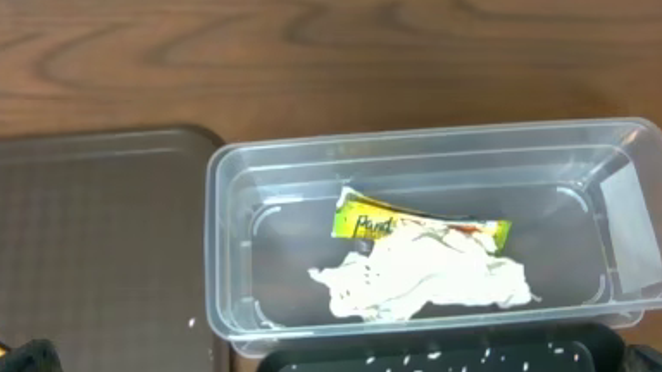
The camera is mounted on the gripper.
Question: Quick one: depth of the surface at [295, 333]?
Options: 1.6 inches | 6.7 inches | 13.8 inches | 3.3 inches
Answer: 13.8 inches

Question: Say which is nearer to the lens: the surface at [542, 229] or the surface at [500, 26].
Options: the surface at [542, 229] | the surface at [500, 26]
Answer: the surface at [542, 229]

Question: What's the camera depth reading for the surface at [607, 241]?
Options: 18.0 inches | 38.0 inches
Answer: 18.0 inches

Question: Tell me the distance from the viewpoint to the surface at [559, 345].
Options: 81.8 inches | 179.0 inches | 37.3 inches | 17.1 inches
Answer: 17.1 inches

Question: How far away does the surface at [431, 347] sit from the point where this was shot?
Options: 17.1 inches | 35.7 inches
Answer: 17.1 inches

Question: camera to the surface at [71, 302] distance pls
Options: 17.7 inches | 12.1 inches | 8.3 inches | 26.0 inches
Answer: 17.7 inches

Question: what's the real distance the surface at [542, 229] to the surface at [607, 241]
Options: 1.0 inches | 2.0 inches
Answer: 2.0 inches

